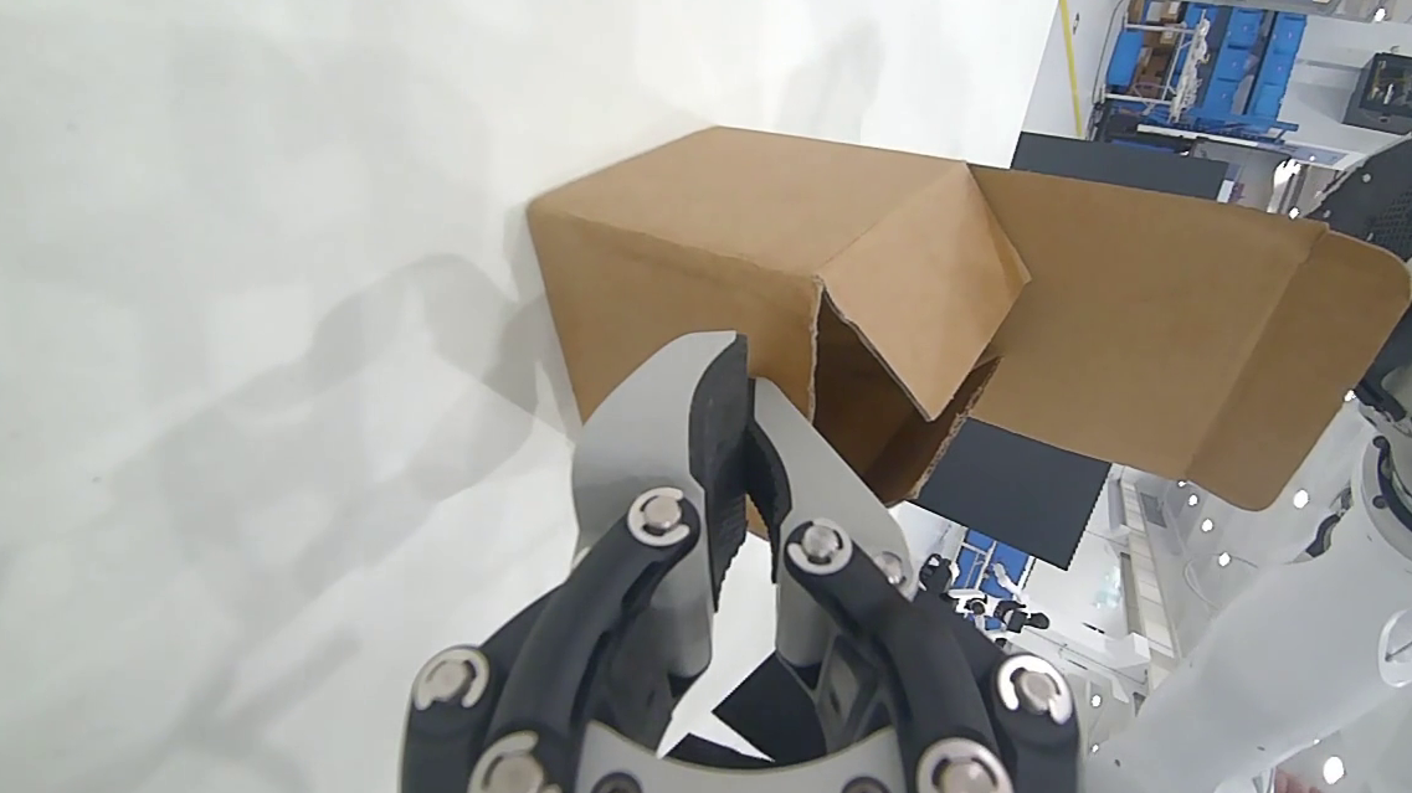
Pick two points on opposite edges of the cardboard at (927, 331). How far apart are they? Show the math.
Physical size ≈ 20.0 cm
Edge pixels: (542, 271), (1343, 397)
Size in pixels = √((1343 − 542)² + (397 − 271)²) = 811 px
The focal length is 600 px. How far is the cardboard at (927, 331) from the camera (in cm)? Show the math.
Distance = focal length × physical size ÷ size in pixels = 600 × 20.0 ÷ 811 = 14.8 cm
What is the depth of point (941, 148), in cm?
38.8
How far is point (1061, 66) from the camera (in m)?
3.860
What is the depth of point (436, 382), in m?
0.141
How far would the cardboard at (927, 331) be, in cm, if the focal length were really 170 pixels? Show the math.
Distance = focal length × physical size ÷ size in pixels = 170 × 20.0 ÷ 811 = 4.2 cm
